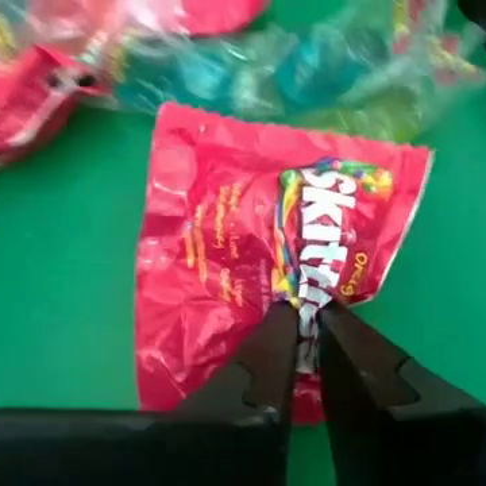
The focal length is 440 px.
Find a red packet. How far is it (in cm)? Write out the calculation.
Pixel: (282, 203)
Opposite edges: (138, 253), (374, 294)
Size in the image = sqrt((374 - 138)**2 + (294 - 253)**2) = 240 px
Physical size ~ 5.8 cm
Depth = focal length * physical size / size in the image = 440 * 5.8 / 240 = 10.6 cm
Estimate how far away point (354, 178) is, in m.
0.11
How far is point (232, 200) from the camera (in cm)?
10.9
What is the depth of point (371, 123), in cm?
13.2
